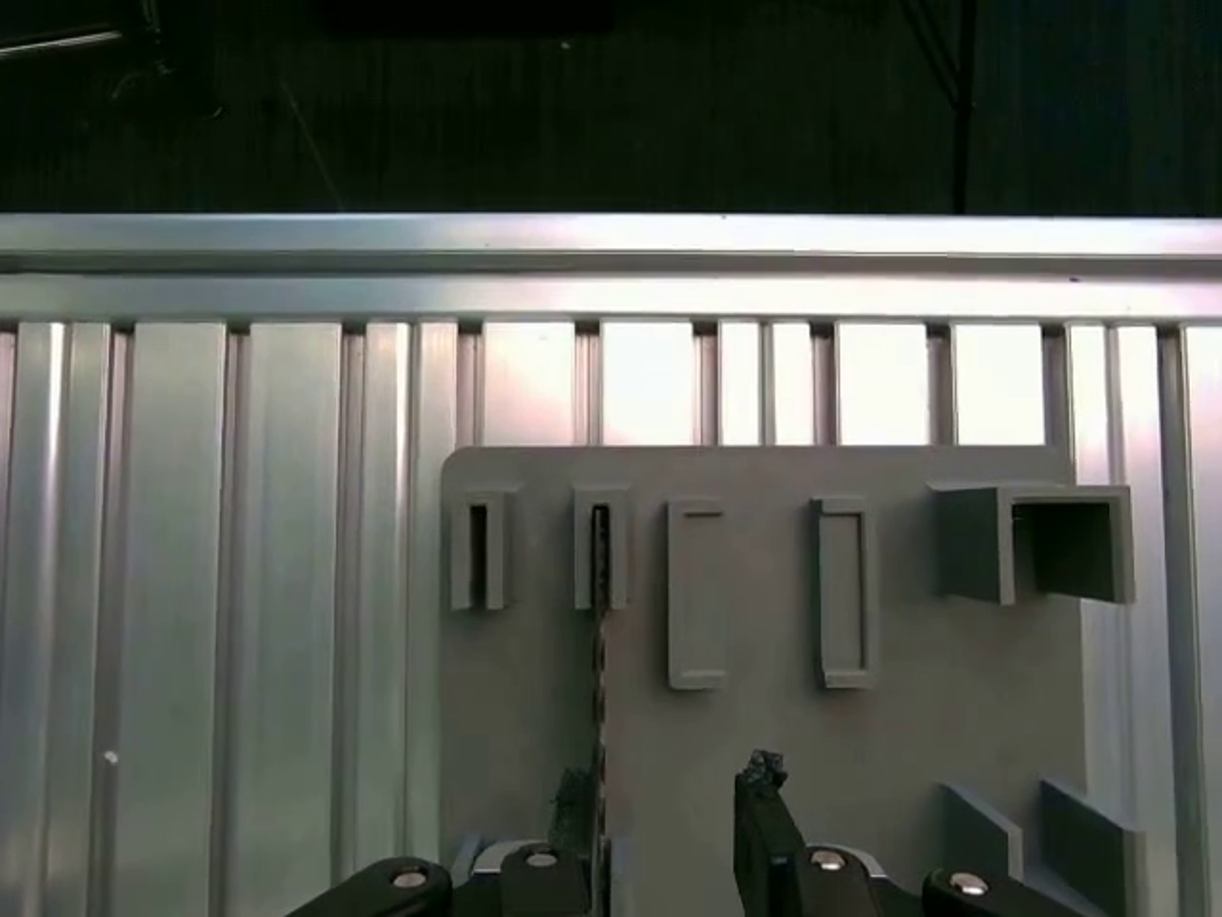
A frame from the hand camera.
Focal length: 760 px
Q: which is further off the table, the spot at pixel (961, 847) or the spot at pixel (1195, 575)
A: the spot at pixel (961, 847)
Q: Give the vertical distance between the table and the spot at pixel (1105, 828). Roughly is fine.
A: approximately 4 cm
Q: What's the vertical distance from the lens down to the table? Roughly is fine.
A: approximately 25 cm
